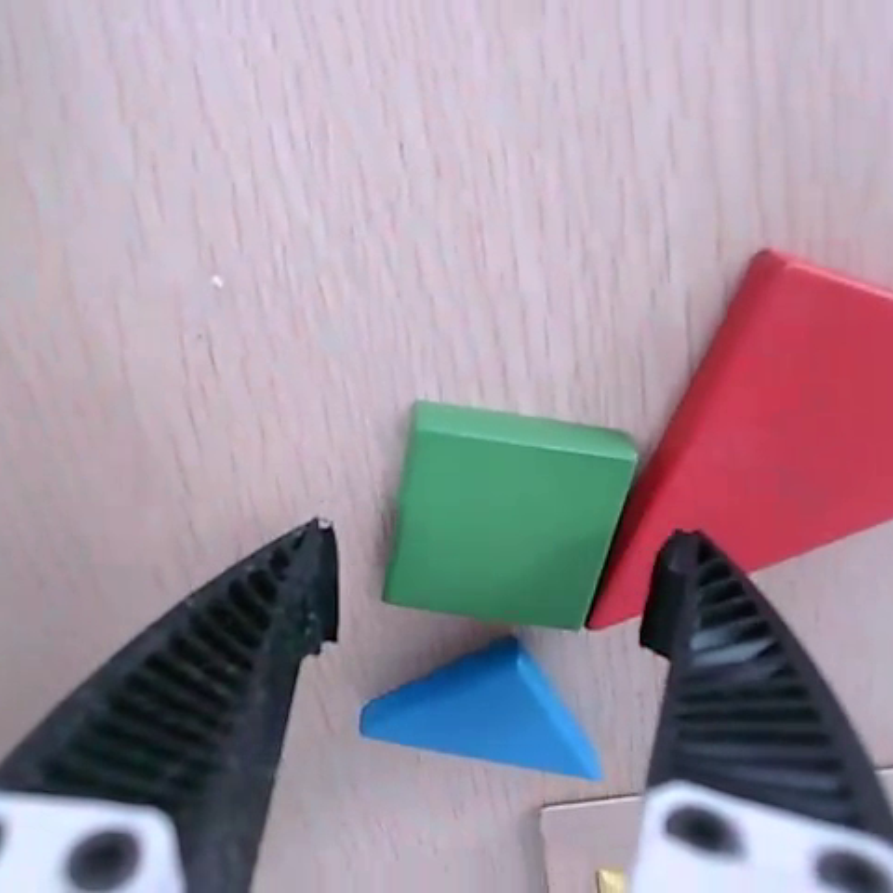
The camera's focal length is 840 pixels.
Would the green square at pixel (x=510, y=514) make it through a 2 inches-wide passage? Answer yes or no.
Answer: yes
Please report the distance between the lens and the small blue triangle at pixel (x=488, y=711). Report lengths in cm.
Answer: about 15.6 centimeters
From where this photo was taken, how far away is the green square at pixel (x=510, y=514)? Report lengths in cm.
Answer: about 13.7 centimeters
